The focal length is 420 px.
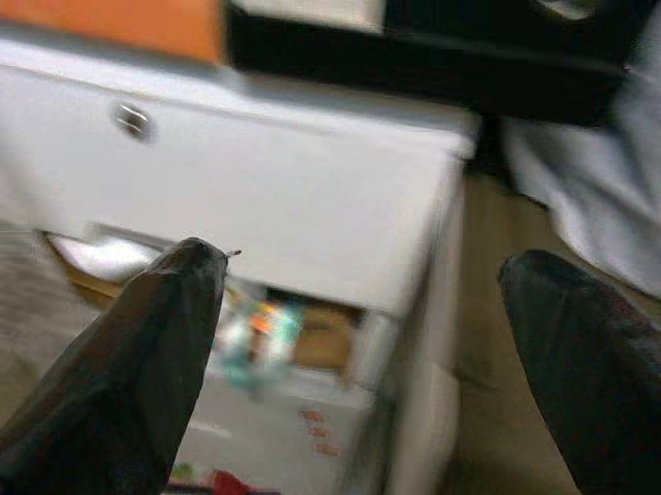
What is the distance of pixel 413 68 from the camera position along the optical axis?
21.2cm

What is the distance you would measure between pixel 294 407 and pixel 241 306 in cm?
14.3

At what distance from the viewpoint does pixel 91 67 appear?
25.9cm

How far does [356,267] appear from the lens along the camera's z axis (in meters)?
0.324

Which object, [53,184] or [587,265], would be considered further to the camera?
[53,184]

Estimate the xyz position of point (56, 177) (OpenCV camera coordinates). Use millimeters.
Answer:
(-210, -51, 322)

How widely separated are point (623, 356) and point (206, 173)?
0.901ft

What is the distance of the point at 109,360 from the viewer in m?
0.057

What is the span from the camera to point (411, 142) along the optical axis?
248 millimetres

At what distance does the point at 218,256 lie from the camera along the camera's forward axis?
94 mm

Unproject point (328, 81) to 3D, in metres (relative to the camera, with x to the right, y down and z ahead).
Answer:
(-0.001, -0.087, 0.227)

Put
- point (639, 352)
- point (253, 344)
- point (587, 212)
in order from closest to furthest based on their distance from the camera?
1. point (639, 352)
2. point (587, 212)
3. point (253, 344)

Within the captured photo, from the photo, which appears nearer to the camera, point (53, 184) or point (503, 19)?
point (503, 19)

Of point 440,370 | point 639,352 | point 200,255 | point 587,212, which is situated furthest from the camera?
point 587,212

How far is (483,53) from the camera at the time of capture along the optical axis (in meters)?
0.200

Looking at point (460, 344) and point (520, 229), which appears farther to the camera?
point (520, 229)

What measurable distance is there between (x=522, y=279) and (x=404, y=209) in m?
0.193

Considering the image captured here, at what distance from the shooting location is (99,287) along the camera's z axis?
40.0 cm

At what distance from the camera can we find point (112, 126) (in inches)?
11.16

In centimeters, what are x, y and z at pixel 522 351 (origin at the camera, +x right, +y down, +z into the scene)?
(4.2, 2.4, 9.2)

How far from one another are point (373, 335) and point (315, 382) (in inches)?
3.79

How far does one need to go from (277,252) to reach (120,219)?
0.131 meters

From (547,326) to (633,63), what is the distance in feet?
0.577
